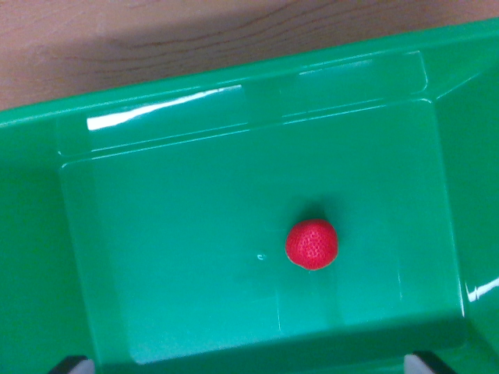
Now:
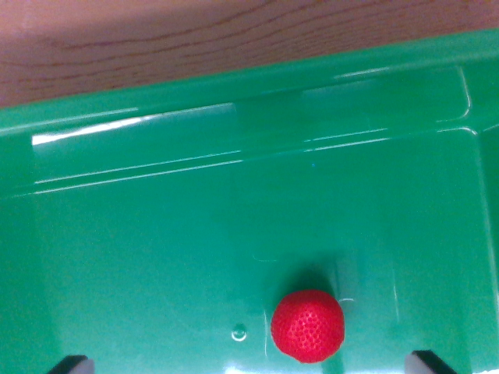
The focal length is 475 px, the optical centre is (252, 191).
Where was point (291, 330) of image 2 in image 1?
[300, 244]
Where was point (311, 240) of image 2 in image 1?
[313, 185]
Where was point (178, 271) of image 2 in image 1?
[215, 210]
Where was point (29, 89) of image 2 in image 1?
[103, 78]
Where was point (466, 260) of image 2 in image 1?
[426, 196]
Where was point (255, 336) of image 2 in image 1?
[273, 256]
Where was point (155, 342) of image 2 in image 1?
[200, 262]
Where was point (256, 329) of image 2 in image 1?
[274, 251]
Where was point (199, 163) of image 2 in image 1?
[229, 130]
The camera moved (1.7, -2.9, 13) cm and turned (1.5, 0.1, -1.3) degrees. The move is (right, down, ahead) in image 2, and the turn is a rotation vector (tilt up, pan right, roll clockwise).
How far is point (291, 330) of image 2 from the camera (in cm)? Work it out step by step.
In image 1: (300, 244)
Lens distortion: small
With the camera's turn undone = (300, 244) rotated by (-1.5, -0.1, 1.3) degrees = (298, 258)
Disparity in y = 258 − 330 = -72 px
Pixels from centre = 258 − 191 = 67 px
Depth = (focal length × move down − pixels from centre × move ahead) / disparity = (475 × (-2.9) − 67 × 13) / (-72) = (-1377.5 − 871) / (-72) = -2248.5 / (-72) = 31.2 cm
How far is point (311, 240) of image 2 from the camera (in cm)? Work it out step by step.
In image 1: (313, 185)
Lens distortion: small
With the camera's turn undone = (313, 185) rotated by (-1.5, -0.1, 1.3) degrees = (312, 199)
Disparity in y = 199 − 240 = -41 px
Pixels from centre = 199 − 191 = 8 px
Depth = (focal length × move down − pixels from centre × move ahead) / disparity = (475 × (-2.9) − 8 × 13) / (-41) = (-1377.5 − 104) / (-41) = -1481.5 / (-41) = 36.1 cm
